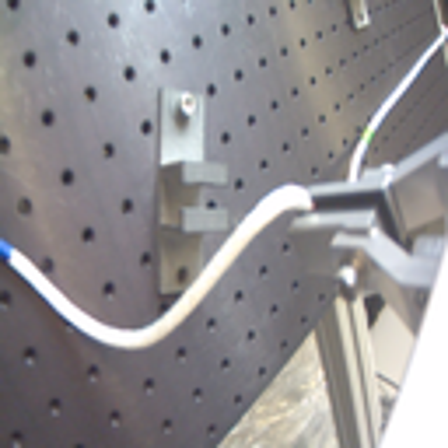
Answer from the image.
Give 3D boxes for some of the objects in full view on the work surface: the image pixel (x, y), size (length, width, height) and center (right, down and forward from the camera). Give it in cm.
1. metal bracket: [183, 225], [8.3, 2.8, 2.8], [-1.8, -1.3, 19.3] cm

